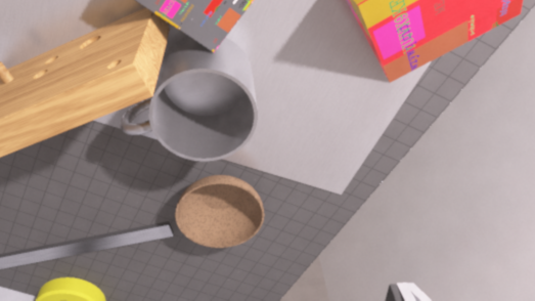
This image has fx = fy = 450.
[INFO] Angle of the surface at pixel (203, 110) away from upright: 89°
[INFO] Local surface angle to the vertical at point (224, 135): 0°
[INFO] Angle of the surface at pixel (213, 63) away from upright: 0°
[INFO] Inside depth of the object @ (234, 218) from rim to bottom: 0.033 m
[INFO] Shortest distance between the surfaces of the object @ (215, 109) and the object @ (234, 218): 0.060 m
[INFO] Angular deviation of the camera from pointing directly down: 36°
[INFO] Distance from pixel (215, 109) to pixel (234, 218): 0.149 m
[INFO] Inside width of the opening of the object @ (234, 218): 0.093 m
